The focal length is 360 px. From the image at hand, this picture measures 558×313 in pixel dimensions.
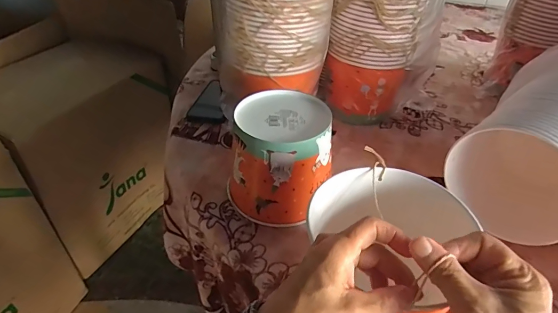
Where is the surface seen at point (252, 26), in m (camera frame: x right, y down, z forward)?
(-0.039, -0.192, 0.541)

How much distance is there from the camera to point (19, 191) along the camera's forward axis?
895 mm

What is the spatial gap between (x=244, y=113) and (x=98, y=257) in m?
1.088

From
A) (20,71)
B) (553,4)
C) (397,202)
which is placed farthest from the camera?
(20,71)

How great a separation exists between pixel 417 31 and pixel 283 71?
8.83 inches

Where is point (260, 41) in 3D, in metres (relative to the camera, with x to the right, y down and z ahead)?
(-0.029, -0.175, 0.551)

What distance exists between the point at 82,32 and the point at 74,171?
0.654 m

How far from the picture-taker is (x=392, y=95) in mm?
670

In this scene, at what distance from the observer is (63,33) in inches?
54.22

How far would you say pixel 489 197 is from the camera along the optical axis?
605mm

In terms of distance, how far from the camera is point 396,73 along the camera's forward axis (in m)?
0.630

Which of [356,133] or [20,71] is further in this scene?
[20,71]

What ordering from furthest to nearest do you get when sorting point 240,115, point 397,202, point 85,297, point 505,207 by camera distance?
point 85,297 → point 505,207 → point 240,115 → point 397,202

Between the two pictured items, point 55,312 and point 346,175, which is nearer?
point 346,175

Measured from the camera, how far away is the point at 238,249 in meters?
0.480

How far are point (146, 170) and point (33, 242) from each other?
1.696 feet

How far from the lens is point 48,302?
3.492 ft

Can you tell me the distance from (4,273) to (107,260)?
46.8 cm

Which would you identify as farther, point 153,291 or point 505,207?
point 153,291

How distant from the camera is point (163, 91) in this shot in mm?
1325

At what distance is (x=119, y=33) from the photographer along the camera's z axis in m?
1.634

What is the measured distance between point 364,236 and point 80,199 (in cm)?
117.1

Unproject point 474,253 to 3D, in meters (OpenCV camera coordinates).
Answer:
(0.136, 0.067, 0.254)
